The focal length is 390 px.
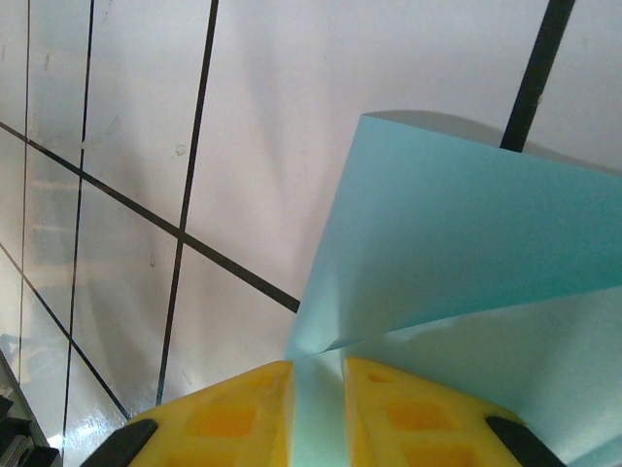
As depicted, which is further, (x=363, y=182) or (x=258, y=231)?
(x=258, y=231)

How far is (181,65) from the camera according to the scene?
136mm

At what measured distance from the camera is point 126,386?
0.592 feet

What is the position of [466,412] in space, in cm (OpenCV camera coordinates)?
(2.6, 2.9, 6.4)

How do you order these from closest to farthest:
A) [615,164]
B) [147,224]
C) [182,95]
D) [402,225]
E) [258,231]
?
1. [615,164]
2. [402,225]
3. [258,231]
4. [182,95]
5. [147,224]

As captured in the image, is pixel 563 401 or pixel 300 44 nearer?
pixel 563 401

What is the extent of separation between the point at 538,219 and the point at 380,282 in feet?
0.113

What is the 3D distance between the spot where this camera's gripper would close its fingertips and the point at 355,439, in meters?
0.018

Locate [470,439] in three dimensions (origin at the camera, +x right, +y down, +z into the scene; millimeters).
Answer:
(24, 30, 57)

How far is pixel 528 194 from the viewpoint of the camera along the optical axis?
0.219ft

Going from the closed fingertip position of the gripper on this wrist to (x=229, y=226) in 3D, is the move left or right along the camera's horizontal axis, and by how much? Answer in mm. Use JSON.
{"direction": "left", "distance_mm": 28}

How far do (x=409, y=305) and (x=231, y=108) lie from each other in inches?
3.16

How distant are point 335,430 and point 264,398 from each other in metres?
0.037

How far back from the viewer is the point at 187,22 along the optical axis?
132 millimetres

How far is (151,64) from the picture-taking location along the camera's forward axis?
149mm

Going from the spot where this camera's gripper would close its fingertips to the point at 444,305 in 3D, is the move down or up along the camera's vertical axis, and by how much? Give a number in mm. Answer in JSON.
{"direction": "up", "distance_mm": 21}

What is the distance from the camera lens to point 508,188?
6.9cm

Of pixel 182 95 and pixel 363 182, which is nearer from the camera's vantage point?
pixel 363 182

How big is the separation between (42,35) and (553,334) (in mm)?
292

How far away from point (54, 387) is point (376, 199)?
0.270m

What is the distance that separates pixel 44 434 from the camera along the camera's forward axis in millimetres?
273

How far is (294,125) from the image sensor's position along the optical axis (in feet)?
0.338

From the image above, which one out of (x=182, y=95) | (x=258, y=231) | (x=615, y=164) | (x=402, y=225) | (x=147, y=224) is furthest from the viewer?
(x=147, y=224)

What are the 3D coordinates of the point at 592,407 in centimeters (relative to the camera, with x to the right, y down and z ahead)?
(4.7, 2.8, 6.4)

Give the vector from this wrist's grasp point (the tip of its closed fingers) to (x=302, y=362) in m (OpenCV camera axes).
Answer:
(-0.004, -0.001, 0.011)

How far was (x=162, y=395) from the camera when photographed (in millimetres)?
158

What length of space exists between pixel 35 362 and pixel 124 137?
211 mm
